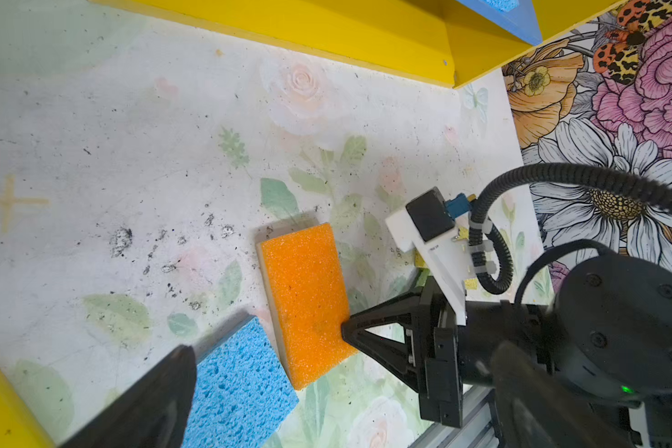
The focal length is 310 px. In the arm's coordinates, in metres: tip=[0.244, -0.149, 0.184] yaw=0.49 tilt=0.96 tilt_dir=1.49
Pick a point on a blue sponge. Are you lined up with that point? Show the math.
Blue sponge: pixel (246, 399)
Where the gripper would land, going straight down: (197, 323)
Offset right in the picture: about 0.036 m
Offset up in the picture: about -0.050 m
Picture right, in the arm's axes = (cos(yaw), sin(yaw)) = (cos(0.49), sin(0.49)) = (0.882, 0.471)
Picture up, in the arm's axes = (-sin(yaw), cos(yaw)) = (-0.471, 0.882)
Move = offset right * picture right + offset up * picture up = 0.036 * (0.882, 0.471) + (-0.050) * (-0.471, 0.882) = (0.055, -0.027) m
New position = tip + move = (0.244, -0.149) + (0.055, -0.027) = (0.299, -0.176) m
Length of the move = sqrt(0.055^2 + (-0.027)^2) = 0.061 m
Lined up (within 0.02 m)? 0.061 >= 0.02, so no
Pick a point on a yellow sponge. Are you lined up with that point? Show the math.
Yellow sponge: pixel (301, 266)
Where the gripper would land, going straight down: (197, 323)
Offset right in the picture: about 0.074 m
Offset up in the picture: about 0.040 m
Picture right, in the arm's axes = (cos(yaw), sin(yaw)) = (cos(0.49), sin(0.49)) = (0.882, 0.471)
Picture up, in the arm's axes = (-sin(yaw), cos(yaw)) = (-0.471, 0.882)
Move = offset right * picture right + offset up * picture up = 0.074 * (0.882, 0.471) + 0.040 * (-0.471, 0.882) = (0.046, 0.070) m
New position = tip + move = (0.244, -0.149) + (0.046, 0.070) = (0.290, -0.079) m
Length of the move = sqrt(0.046^2 + 0.070^2) = 0.084 m
Lined up (within 0.02 m)? 0.084 >= 0.02, so no
